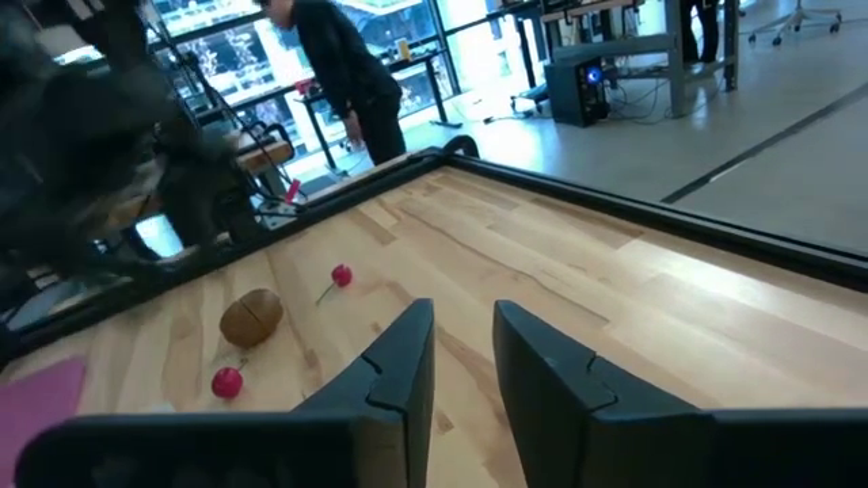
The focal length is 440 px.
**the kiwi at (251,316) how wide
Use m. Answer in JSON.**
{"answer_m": 0.067}

